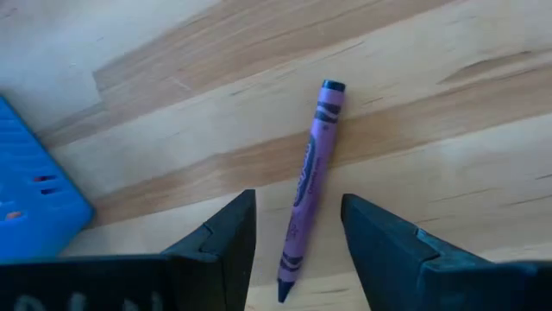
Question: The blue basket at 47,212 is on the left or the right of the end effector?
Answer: Left.

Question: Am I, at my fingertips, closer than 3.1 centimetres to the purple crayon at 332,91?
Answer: No.

